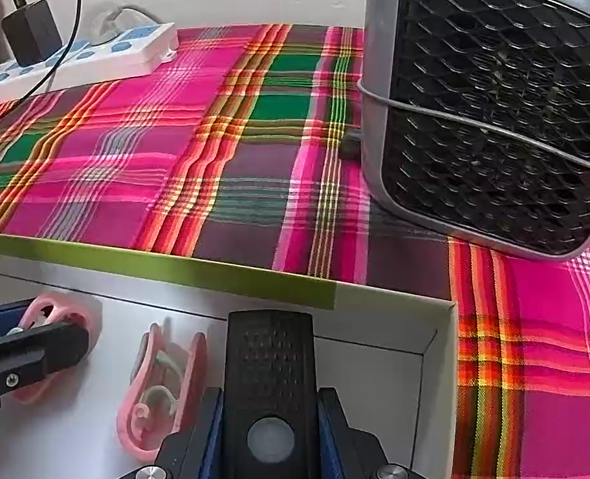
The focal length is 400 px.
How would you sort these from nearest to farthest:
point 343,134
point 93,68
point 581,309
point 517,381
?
point 517,381
point 581,309
point 343,134
point 93,68

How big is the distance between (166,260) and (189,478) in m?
0.07

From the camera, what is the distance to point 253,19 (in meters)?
0.43

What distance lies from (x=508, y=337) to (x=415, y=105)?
0.10 metres

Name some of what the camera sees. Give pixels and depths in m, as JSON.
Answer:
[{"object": "grey fan heater", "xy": [508, 86], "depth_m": 0.111}, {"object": "black charger", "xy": [32, 32], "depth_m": 0.295}, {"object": "round button", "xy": [271, 441], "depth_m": 0.094}]

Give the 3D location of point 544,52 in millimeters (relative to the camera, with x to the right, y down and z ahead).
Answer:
(78, -62, 97)

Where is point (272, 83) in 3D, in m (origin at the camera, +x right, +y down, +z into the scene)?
(-0.015, -0.116, 0.278)

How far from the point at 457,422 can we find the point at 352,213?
0.10m

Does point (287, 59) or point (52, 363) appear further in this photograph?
point (287, 59)

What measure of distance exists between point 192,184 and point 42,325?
10.8 cm

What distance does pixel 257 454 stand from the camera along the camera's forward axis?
3.61 inches

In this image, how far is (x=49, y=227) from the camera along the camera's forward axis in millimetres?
189

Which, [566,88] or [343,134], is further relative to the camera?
[343,134]

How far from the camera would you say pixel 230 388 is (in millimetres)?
104

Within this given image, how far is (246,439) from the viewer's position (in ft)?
0.31

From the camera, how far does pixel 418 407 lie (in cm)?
12.2

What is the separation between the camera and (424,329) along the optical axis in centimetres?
12.3

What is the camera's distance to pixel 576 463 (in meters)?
0.10
